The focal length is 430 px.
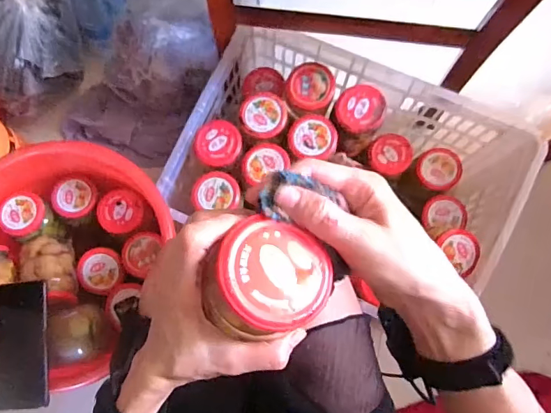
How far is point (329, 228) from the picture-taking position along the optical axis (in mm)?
260

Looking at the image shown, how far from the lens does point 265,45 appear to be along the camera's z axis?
74.6cm

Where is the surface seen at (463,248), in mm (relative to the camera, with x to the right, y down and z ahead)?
(259, 63, 647)

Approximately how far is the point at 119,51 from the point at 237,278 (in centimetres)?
68.3

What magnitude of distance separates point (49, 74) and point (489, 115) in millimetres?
718

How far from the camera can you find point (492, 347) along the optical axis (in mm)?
291

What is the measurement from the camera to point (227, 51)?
0.692 meters

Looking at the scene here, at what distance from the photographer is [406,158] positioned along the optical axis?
0.786 m

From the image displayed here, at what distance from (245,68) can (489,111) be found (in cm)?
39.0

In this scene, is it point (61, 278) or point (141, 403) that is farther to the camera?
point (61, 278)

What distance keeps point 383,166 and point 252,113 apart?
25.7 centimetres

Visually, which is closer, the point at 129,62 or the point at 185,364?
the point at 185,364

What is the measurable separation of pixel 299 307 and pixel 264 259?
3.5 cm

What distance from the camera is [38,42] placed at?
2.383ft

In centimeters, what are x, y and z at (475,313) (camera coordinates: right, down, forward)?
(12.1, 6.7, 28.0)

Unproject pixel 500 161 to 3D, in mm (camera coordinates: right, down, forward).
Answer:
(350, -66, 756)

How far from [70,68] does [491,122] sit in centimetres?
71.1

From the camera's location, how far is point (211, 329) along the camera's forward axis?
0.919 feet

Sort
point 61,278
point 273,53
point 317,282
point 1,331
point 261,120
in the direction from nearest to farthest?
point 317,282 → point 1,331 → point 61,278 → point 261,120 → point 273,53

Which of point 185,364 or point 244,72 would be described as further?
point 244,72

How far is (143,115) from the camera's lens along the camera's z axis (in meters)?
0.889

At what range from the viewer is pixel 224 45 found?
26.85 inches

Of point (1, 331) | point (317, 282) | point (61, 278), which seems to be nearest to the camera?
point (317, 282)
